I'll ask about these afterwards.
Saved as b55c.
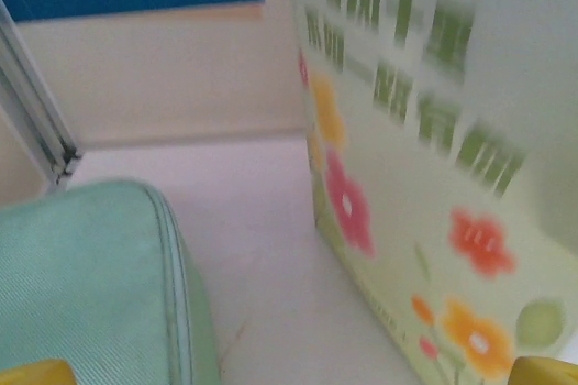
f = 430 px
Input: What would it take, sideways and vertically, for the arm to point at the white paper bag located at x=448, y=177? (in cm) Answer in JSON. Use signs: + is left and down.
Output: {"left_cm": -5.6, "down_cm": -1.9}
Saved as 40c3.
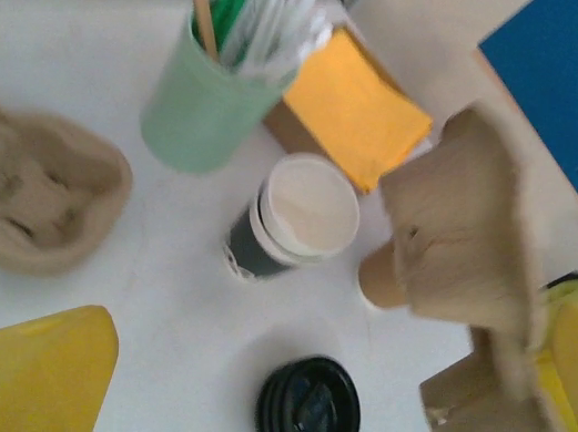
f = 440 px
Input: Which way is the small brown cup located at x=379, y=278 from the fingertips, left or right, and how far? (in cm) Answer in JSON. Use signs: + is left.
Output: {"left_cm": -5.4}
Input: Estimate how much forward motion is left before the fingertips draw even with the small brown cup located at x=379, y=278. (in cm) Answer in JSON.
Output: {"estimate_cm": 29.7}
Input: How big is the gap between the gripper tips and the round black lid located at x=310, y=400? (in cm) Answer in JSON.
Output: {"estimate_cm": 33.2}
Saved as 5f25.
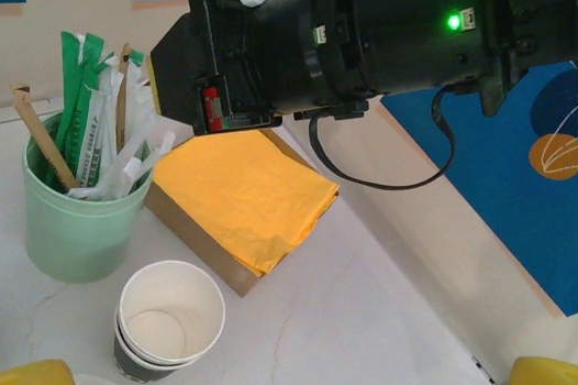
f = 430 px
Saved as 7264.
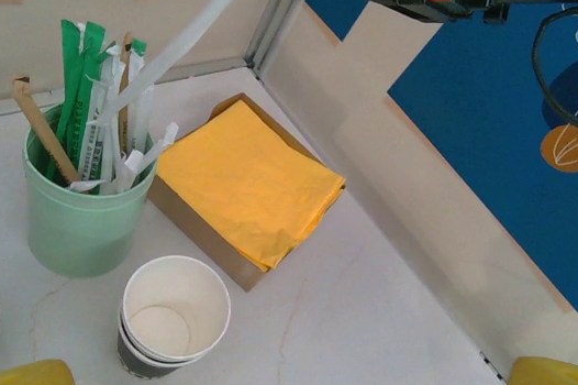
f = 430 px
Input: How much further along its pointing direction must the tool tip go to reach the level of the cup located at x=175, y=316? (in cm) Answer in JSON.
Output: {"estimate_cm": 27.6}
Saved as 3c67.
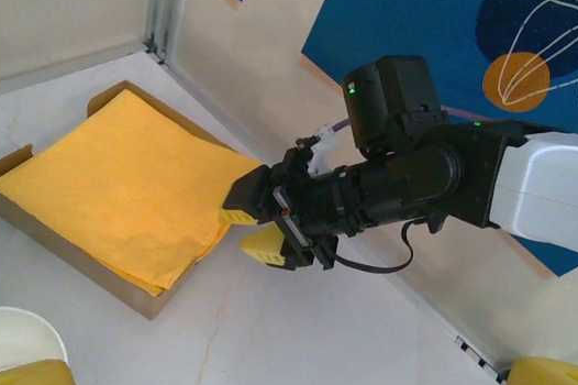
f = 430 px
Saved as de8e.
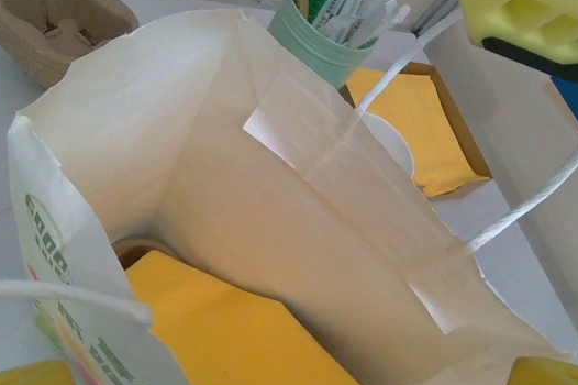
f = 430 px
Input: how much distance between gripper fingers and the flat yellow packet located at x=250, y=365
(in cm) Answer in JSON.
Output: {"estimate_cm": 19.6}
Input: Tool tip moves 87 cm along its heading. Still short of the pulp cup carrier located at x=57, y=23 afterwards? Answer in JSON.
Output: {"estimate": false}
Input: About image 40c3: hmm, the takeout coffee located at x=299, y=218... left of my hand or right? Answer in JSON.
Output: {"estimate": "left"}
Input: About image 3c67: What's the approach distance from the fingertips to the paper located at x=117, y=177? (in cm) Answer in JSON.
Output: {"estimate_cm": 37.1}
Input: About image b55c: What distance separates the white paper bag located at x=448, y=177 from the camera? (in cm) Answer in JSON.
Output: {"estimate_cm": 15.3}
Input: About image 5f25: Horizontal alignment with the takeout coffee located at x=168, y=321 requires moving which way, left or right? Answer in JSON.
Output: {"estimate": "left"}
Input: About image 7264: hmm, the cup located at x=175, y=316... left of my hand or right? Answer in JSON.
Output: {"estimate": "left"}
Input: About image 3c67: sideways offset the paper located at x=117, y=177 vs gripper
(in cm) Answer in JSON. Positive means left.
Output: {"left_cm": 18.3}
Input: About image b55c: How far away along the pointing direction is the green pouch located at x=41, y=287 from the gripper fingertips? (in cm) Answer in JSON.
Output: {"estimate_cm": 13.0}
